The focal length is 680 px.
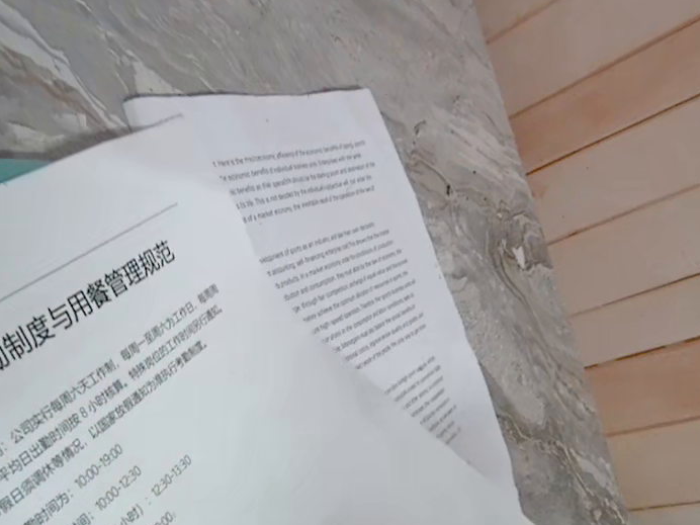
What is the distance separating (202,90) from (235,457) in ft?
0.53

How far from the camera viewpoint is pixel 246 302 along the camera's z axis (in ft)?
0.97

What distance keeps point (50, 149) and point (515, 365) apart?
369 millimetres

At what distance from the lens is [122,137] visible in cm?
27.4

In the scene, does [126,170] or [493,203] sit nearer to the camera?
[126,170]

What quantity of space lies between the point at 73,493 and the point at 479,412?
0.30 m

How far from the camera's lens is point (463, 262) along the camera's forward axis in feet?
1.61

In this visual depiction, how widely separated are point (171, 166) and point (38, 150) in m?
0.06

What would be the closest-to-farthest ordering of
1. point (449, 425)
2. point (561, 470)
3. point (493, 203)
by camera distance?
point (449, 425)
point (561, 470)
point (493, 203)

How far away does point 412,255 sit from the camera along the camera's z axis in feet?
1.41

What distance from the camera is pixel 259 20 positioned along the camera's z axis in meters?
0.38

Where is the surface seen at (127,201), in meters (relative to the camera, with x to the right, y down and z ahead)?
(-0.087, -0.021, 0.261)

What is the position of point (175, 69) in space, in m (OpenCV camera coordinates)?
(-0.081, -0.080, 0.313)

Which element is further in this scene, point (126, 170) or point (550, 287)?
point (550, 287)

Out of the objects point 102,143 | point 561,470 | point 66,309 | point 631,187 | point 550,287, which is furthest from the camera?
point 631,187

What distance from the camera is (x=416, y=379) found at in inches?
15.58

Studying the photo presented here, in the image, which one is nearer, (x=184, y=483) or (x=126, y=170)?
(x=184, y=483)

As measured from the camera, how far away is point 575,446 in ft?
1.83

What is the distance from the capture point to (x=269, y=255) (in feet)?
1.06

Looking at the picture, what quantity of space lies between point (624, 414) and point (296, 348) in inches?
18.71

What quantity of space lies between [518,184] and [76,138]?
441mm

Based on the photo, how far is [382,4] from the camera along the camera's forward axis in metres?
0.51

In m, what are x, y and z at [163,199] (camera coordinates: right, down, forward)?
(-0.078, -0.023, 0.276)
